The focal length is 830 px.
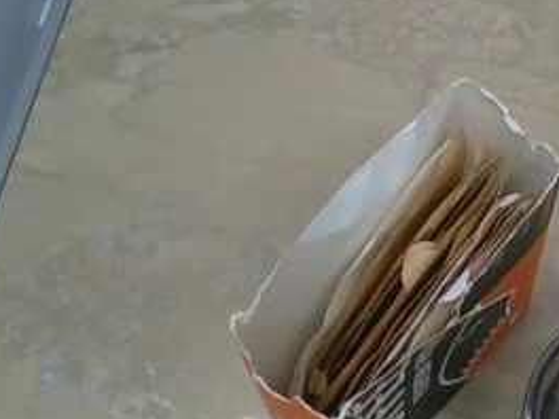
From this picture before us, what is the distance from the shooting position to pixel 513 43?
0.498m

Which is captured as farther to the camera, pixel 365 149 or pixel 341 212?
pixel 365 149

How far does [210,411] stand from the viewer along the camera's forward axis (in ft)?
1.321

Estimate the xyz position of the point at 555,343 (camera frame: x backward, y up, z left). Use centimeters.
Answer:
(-31.0, -5.2, -10.8)

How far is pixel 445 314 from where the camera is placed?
0.302 metres

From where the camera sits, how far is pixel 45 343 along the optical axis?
43.4 cm

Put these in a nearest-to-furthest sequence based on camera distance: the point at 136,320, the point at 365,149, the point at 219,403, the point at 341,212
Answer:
1. the point at 341,212
2. the point at 219,403
3. the point at 136,320
4. the point at 365,149

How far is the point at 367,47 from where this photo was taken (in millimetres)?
509

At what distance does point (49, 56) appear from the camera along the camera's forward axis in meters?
0.541

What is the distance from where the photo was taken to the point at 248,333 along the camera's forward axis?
0.284 m

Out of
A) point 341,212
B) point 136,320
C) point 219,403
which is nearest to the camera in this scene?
point 341,212

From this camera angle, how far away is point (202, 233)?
45.6 cm

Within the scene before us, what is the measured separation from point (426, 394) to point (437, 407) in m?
0.033

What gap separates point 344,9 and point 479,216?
0.829 feet

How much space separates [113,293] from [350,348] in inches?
6.29

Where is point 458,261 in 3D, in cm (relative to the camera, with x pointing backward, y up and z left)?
(-29.9, -1.9, -6.6)

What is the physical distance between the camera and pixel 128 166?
485 mm

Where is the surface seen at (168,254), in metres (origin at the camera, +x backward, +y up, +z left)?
(-0.452, -0.025, 0.057)

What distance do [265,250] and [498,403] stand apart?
146 mm

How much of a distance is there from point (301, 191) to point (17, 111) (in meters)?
0.179

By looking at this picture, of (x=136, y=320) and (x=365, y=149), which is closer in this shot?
(x=136, y=320)

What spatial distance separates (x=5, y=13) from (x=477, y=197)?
14.27 inches

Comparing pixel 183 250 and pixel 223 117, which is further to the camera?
pixel 223 117
